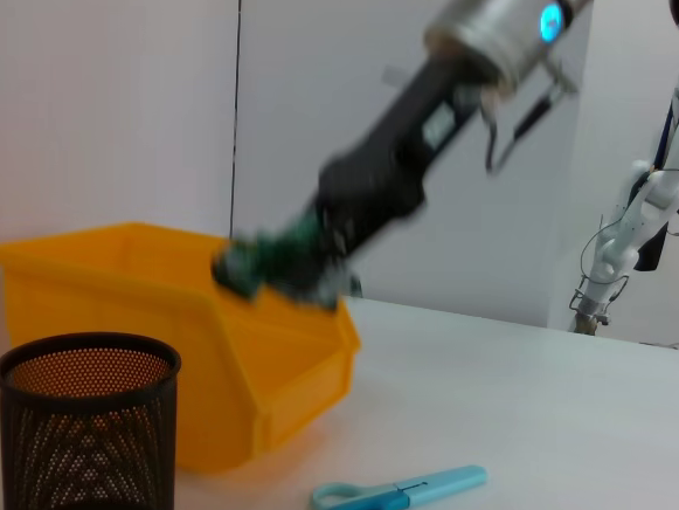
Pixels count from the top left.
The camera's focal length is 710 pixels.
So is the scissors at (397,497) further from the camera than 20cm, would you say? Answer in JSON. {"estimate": true}
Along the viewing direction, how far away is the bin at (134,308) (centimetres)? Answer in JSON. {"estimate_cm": 42.3}
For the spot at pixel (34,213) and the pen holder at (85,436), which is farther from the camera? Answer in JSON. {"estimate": "spot at pixel (34,213)"}
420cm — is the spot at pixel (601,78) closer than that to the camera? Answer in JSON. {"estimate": true}
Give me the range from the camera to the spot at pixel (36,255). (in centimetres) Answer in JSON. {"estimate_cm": 49.5}
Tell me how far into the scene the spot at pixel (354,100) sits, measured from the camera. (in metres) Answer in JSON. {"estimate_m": 0.839}
